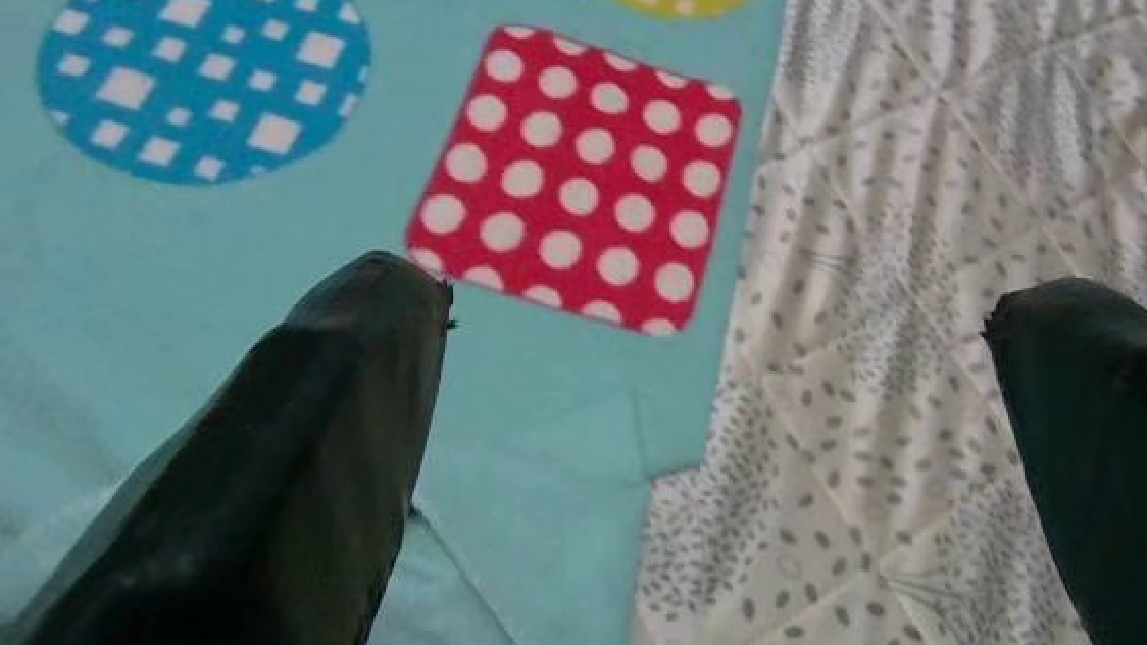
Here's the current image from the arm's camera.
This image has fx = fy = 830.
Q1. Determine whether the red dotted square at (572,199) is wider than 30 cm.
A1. No

